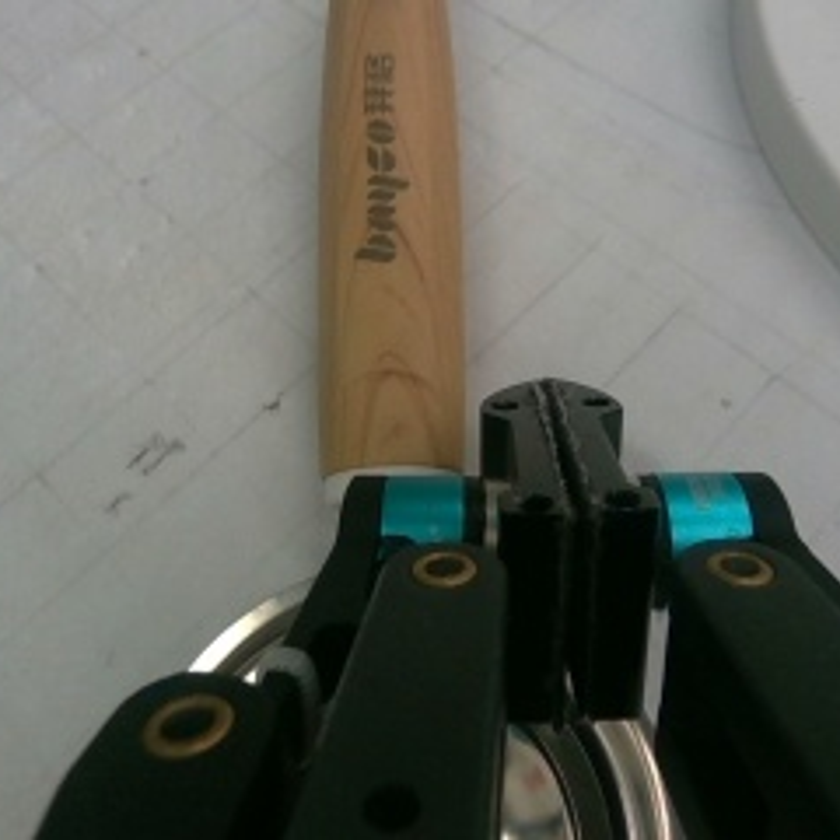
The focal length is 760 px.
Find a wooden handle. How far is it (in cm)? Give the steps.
Position in the image: (390, 159)
Opposite edges: (322, 238), (458, 235)
Apparent size = √((458 − 322)² + (238 − 235)²) = 136 px
Physical size ≈ 2.1 cm
Depth = focal length × physical size / apparent size = 760 × 2.1 / 136 = 11.7 cm
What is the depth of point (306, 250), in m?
0.139
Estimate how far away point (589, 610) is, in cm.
7.7
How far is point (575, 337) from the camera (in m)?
0.129
